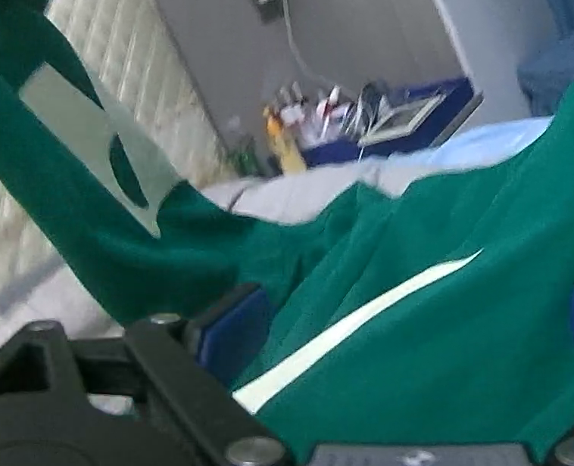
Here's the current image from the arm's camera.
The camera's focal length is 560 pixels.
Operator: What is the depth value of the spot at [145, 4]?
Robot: The depth is 116.9 centimetres.
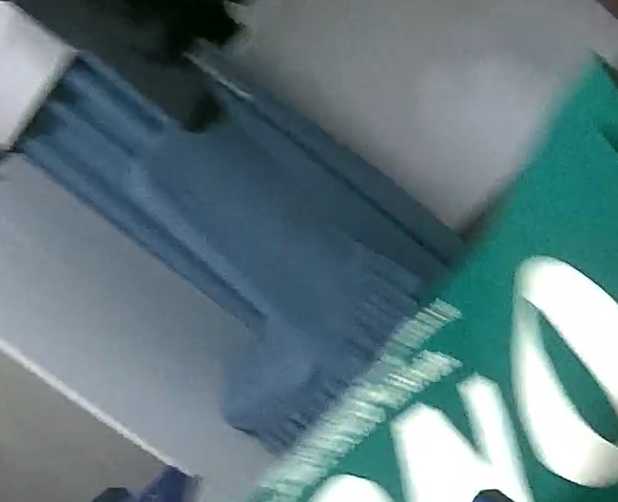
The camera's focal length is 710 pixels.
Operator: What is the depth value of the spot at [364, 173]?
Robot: The depth is 203.1 centimetres.
